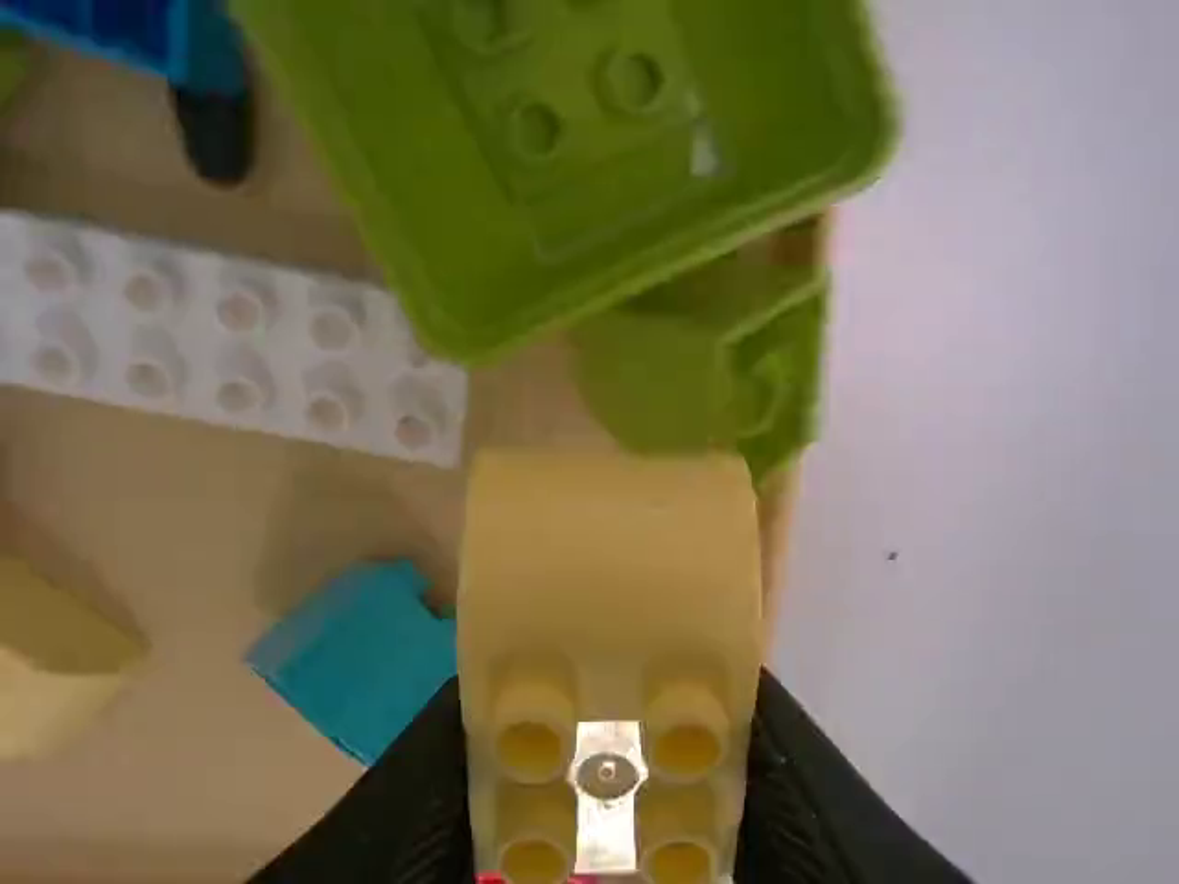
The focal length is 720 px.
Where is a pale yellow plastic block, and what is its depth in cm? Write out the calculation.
Position in the image: (612, 630)
Opposite edges: (459, 668), (758, 668)
Size in pixels = 758 - 459 = 299 px
True size ≈ 3.1 cm
Distance from the camera = focal length × true size / size in pixels = 720 × 3.1 / 299 = 7.5 cm
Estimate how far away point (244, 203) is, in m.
0.131
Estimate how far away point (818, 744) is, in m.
0.071
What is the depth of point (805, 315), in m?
0.128
